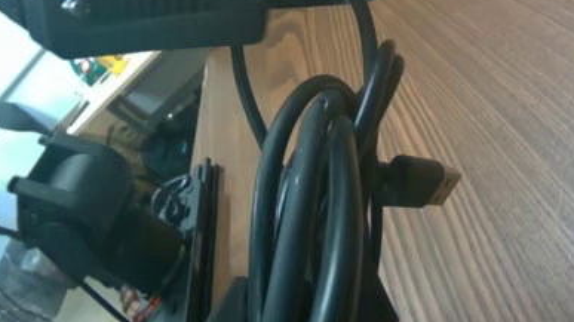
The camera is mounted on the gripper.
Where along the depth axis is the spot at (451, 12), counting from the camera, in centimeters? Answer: 40.7 cm.
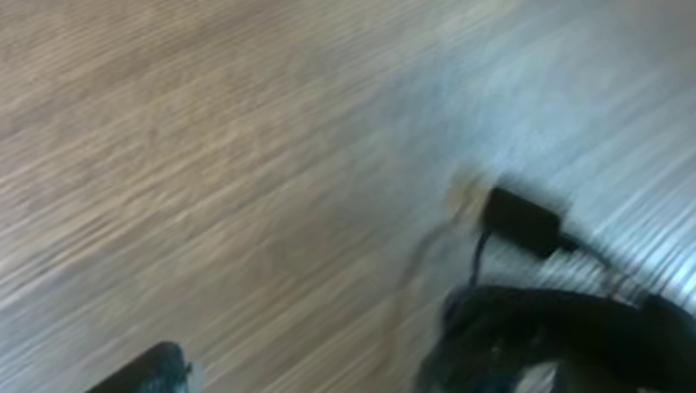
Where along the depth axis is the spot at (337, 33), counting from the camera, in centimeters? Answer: 26.1 cm.
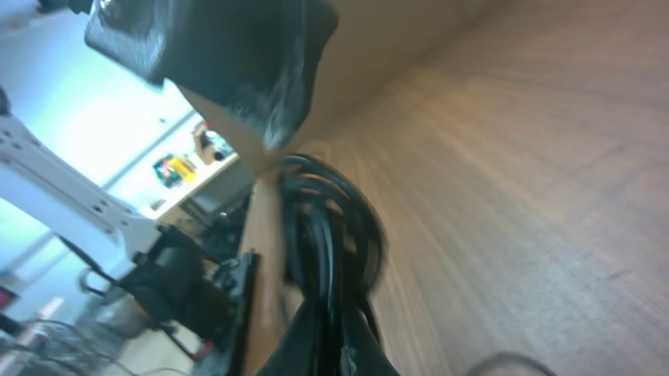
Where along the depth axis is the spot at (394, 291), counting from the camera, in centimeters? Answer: 33.8 cm.
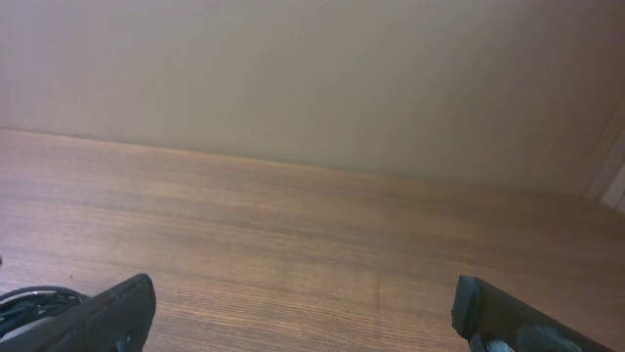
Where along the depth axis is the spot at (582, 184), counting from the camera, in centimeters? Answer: 61.5 cm.
